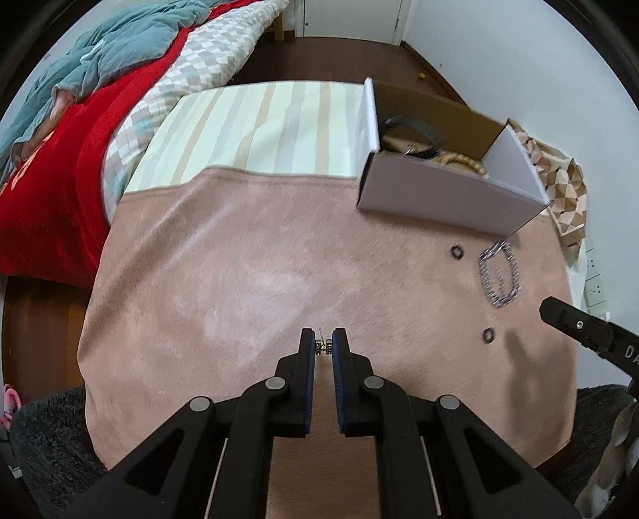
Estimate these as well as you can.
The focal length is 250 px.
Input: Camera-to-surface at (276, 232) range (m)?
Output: Approximately 0.20 m.
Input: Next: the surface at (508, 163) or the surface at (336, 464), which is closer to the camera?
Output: The surface at (336, 464).
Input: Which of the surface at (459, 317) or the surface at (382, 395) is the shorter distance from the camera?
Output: The surface at (382, 395).
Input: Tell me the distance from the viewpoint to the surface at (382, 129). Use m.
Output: Approximately 0.21 m.
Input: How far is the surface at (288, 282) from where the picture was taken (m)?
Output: Approximately 0.18 m.
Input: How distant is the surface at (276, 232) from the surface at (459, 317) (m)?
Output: Approximately 0.17 m.
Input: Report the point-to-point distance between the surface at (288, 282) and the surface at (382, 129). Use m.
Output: Approximately 0.17 m.
